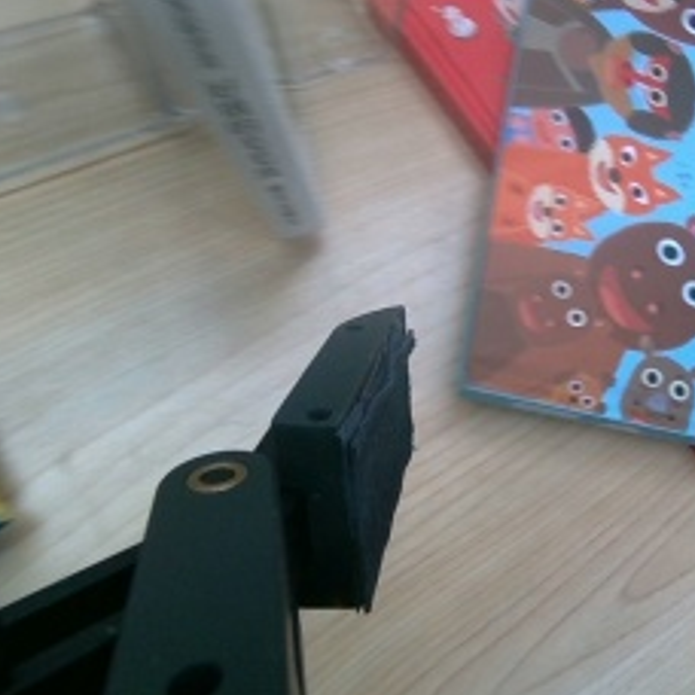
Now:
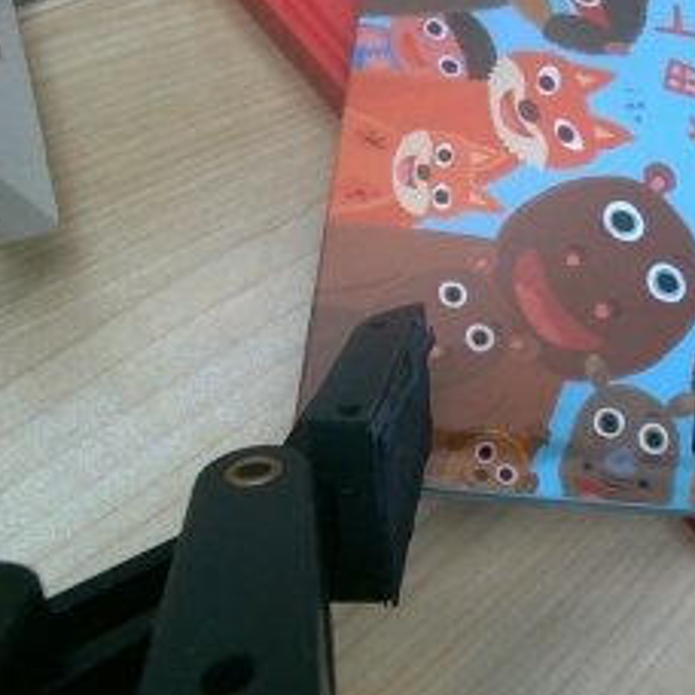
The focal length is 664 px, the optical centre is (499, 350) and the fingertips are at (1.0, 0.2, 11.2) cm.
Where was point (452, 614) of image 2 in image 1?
[540, 493]
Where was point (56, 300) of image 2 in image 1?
[311, 274]
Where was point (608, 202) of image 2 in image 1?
[661, 239]
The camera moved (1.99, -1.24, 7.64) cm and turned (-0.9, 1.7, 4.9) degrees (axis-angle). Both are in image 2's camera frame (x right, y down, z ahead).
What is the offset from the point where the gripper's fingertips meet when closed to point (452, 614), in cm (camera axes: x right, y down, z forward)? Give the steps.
Same point in image 1: (540, 493)
Lens distortion: small
Corrected for the turn = (540, 493) rotated by (0.9, -1.7, -4.9) degrees = (532, 479)
Disparity in y = 479 − 614 = -135 px
Pixels from centre = 479 − 350 = 129 px
Depth = (focal length × move down − pixels from centre × move ahead) / disparity = (664 × (-1.24) − 129 × 7.64) / (-135) = (-823.36 − 985.56) / (-135) = -1808.92 / (-135) = 13.4 cm
Right of the camera = (x − centre x) × depth / focal length = (452 − 499) × 13.4 / 664 = -0.9 cm
Down from the camera = (y − centre y) × depth / focal length = (614 − 350) × 13.4 / 664 = 5.3 cm
From the fingertips = (right, down, depth) − fingertips = (-0.9, 5.3, 13.4) − (1.0, 0.2, 11.2) = (-1.9, 5.1, 2.2) cm
Between the fingers? no
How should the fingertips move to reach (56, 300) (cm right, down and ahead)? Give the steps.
Same point in image 1: (311, 274)
Lens distortion: small
Corrected for the turn = (311, 274) rotated by (0.9, -1.7, -4.9) degrees = (283, 280)
Disparity in x = 283 − 56 = 227 px
Pixels from centre = 283 − 499 = -216 px
Depth = (focal length × move right − pixels from centre × move ahead) / disparity = (664 × 1.99 − (-216) × 7.64) / 227 = (1321.36 − (-1650.24)) / 227 = 2971.6 / 227 = 13.1 cm
Right of the camera = (x − centre x) × depth / focal length = (56 − 499) × 13.1 / 664 = -8.7 cm
Down from the camera = (y − centre y) × depth / focal length = (300 − 350) × 13.1 / 664 = -1.0 cm
From the fingertips = (right, down, depth) − fingertips = (-8.7, -1.0, 13.1) − (1.0, 0.2, 11.2) = (-9.7, -1.2, 1.9) cm
Between the fingers? no
